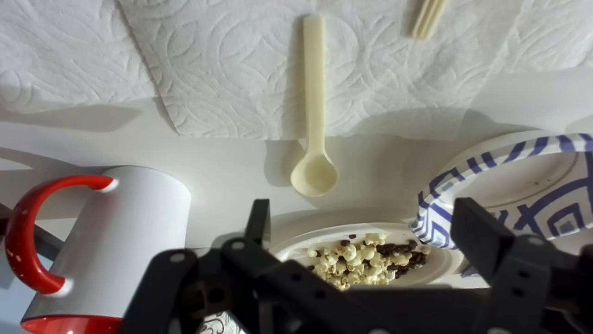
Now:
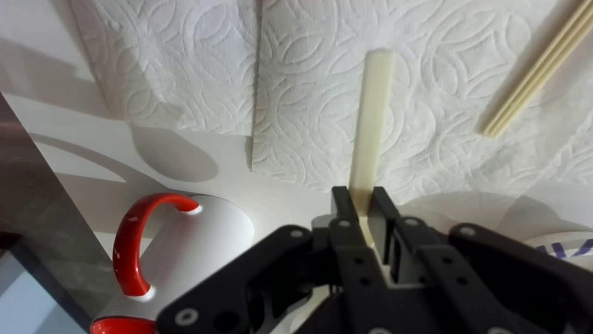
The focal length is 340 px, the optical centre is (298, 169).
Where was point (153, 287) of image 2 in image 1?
[69, 280]
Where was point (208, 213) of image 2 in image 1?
[127, 186]
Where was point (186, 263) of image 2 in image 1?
[106, 245]
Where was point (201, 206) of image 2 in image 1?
[116, 180]
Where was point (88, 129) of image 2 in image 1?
out of view
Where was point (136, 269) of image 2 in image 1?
[38, 270]
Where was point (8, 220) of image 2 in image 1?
out of view
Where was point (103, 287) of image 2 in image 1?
hidden
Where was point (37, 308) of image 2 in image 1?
hidden
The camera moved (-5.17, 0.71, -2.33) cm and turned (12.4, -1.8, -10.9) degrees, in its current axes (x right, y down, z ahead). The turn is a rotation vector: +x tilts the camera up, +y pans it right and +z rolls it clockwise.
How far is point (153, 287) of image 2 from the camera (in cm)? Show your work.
In image 1: (69, 280)
Lens distortion: small
Corrected for the turn = (69, 280) rotated by (-12.4, 1.8, 10.9) degrees = (41, 315)
Parallax in x = 41 - 153 = -112 px
Pixels from centre = 41 - 298 = -257 px
Depth = (focal length * move right - pixels from centre * move ahead) / parallax = (340 * (-5.17) - (-257) * (-2.33)) / (-112) = (-1757.8 - 598.81) / (-112) = -2356.61 / (-112) = 21.0 cm
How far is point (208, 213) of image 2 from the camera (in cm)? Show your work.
In image 1: (127, 186)
Lens distortion: small
Corrected for the turn = (127, 186) rotated by (-12.4, 1.8, 10.9) degrees = (129, 228)
Parallax in x = 129 - 208 = -79 px
Pixels from centre = 129 - 298 = -169 px
Depth = (focal length * move right - pixels from centre * move ahead) / parallax = (340 * (-5.17) - (-169) * (-2.33)) / (-79) = (-1757.8 - 393.77) / (-79) = -2151.57 / (-79) = 27.2 cm
